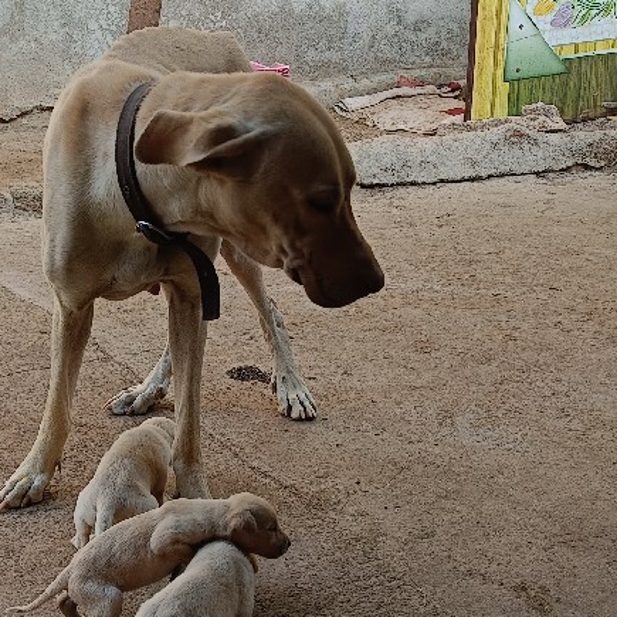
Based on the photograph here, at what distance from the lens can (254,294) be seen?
390 centimetres

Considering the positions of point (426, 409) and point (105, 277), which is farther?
point (426, 409)

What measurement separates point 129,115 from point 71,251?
416 mm

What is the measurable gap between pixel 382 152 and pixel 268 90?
452 cm

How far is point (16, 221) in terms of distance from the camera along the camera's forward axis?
6.01m

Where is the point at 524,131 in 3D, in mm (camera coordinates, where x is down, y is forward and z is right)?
(-1090, 7459, 1332)

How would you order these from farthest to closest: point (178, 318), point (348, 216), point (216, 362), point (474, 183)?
point (474, 183) → point (216, 362) → point (178, 318) → point (348, 216)

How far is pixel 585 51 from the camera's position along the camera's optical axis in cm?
866

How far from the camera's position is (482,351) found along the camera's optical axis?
4351mm

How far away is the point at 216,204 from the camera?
8.77 feet

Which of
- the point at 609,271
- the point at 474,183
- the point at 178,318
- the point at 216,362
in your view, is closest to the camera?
the point at 178,318

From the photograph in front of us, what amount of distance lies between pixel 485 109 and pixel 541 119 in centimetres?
40

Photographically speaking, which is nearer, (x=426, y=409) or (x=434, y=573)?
(x=434, y=573)

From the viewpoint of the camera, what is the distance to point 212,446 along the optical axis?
3.66 metres

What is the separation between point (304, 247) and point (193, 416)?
2.83 feet

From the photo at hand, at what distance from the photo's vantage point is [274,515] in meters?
2.56

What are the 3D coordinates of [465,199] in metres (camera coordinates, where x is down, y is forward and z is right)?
(-0.61, 6.69, 0.88)

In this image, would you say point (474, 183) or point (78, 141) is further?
point (474, 183)

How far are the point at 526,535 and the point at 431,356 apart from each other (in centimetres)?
132

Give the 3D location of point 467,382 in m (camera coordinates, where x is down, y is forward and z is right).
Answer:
(0.25, 4.06, 0.55)

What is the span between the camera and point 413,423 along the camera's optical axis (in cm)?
374

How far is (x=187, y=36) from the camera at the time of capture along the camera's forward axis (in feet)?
12.0

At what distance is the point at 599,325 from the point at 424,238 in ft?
4.67
